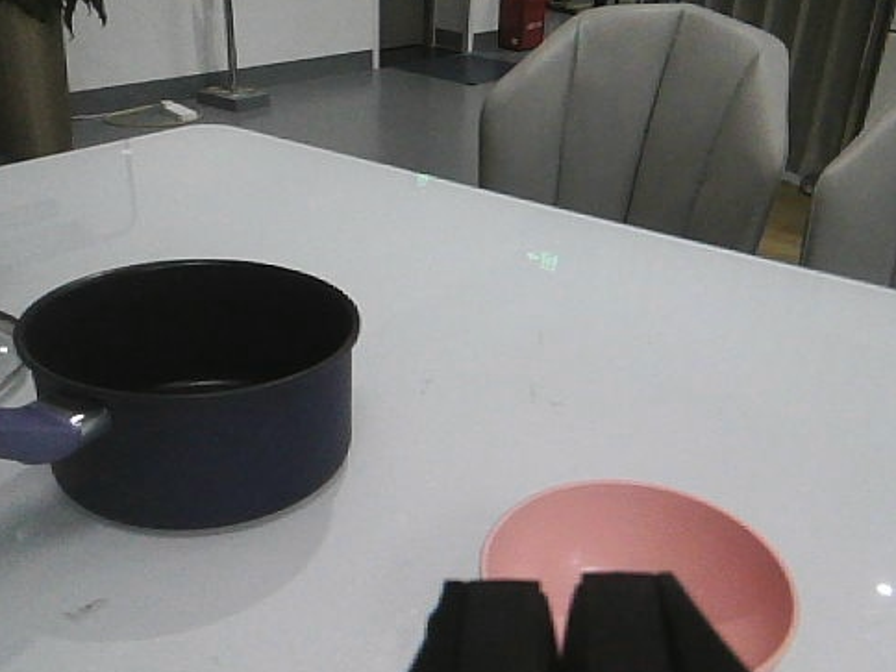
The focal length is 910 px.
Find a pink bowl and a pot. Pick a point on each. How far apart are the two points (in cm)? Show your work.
Pink bowl: at (571, 530), depth ≈ 44.0 cm
Pot: at (193, 408), depth ≈ 43.1 cm
Difference in the image plane ≈ 18.8 cm
Depth difference = 44.0 - 43.1 = 0.9 cm
Distance = √(difference in the image plane² + depth difference²) = √(18.8² + 0.9²) = 18.8 cm
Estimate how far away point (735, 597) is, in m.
0.43
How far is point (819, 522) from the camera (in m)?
0.54
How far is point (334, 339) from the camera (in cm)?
55.3
